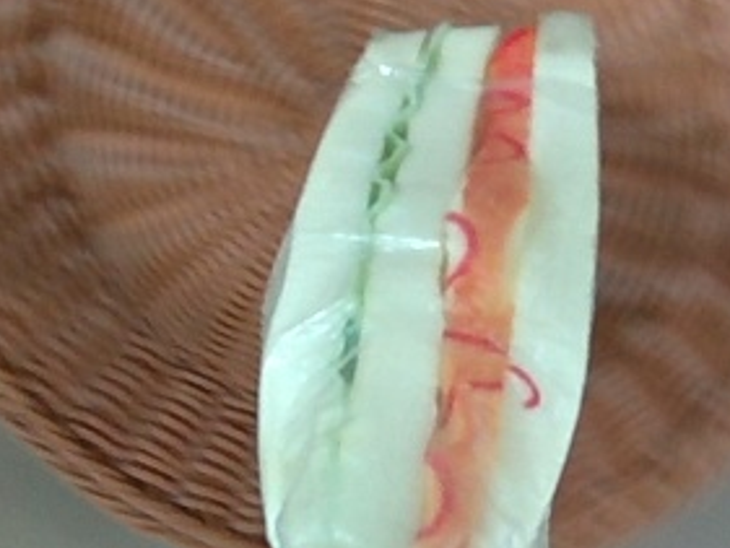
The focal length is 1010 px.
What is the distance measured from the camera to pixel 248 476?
1.149 feet

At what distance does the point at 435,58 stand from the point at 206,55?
17.7cm

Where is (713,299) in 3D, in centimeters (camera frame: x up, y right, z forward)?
(-0.8, 10.6, 29.7)

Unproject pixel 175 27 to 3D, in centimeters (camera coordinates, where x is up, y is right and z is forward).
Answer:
(7.9, -5.9, 33.1)

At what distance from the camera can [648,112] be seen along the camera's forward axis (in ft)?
0.989

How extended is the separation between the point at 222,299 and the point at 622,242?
0.453 ft

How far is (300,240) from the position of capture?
0.150 metres

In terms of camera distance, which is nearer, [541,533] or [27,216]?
[541,533]

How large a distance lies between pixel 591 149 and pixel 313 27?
183 millimetres

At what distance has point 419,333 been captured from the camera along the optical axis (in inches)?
5.45

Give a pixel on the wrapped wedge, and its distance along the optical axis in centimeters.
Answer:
(435, 429), 13.3 centimeters

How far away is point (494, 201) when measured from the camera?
0.490 feet

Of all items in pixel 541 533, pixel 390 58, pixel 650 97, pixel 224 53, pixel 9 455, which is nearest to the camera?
pixel 541 533

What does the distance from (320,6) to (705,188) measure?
5.19 inches

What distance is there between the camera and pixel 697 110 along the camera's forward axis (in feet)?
0.973

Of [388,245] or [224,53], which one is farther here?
[224,53]

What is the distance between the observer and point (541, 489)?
13.3 centimetres

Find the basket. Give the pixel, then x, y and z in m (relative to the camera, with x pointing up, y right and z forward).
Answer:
(84, 118), at (0.051, -0.091, 0.346)

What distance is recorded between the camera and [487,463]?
0.132 m
